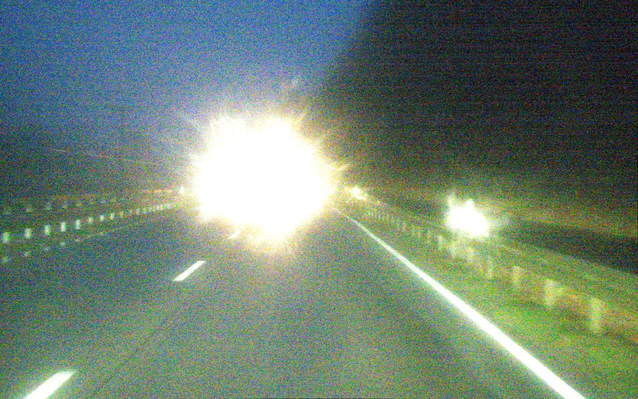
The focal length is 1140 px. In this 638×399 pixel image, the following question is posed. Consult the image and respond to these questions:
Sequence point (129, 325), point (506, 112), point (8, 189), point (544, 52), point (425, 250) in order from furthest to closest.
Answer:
1. point (506, 112)
2. point (544, 52)
3. point (425, 250)
4. point (8, 189)
5. point (129, 325)

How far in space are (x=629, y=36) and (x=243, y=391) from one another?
59.3 feet

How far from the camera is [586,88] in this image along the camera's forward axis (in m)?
24.7

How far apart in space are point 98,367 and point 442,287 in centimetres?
827

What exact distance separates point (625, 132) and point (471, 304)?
8613mm

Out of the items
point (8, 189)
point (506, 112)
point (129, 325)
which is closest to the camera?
point (129, 325)

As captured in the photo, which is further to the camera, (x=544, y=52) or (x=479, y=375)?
(x=544, y=52)

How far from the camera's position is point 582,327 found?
11.3 meters

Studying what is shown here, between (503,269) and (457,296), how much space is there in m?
3.86

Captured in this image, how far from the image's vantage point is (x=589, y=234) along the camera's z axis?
16.2 m

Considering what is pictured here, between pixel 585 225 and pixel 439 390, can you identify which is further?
pixel 585 225

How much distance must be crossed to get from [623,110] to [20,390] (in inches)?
684

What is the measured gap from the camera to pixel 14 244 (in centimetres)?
2315

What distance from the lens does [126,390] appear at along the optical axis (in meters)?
7.97

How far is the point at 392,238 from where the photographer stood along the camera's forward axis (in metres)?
27.1

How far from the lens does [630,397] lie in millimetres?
7801

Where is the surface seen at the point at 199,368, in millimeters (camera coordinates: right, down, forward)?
(-909, 1331, 8827)

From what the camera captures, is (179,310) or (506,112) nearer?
(179,310)

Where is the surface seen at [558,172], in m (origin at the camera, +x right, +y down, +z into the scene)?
(4.57, -0.44, 21.54)

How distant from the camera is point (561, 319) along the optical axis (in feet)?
37.9

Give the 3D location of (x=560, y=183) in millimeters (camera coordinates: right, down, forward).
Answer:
(4394, -214, 20521)

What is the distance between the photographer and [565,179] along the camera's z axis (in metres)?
20.3

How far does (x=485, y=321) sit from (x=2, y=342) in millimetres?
5011
